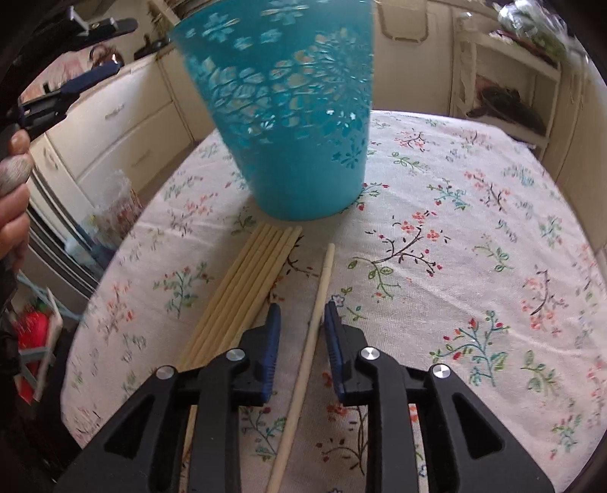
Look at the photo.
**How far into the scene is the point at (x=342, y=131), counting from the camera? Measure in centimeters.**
12.3 cm

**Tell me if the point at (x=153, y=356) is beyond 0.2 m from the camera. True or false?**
false

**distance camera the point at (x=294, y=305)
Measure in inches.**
5.4 in

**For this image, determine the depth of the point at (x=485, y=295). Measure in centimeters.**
11.2 cm

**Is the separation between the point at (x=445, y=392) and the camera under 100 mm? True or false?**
true

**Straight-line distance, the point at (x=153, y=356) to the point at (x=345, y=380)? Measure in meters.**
0.132 m

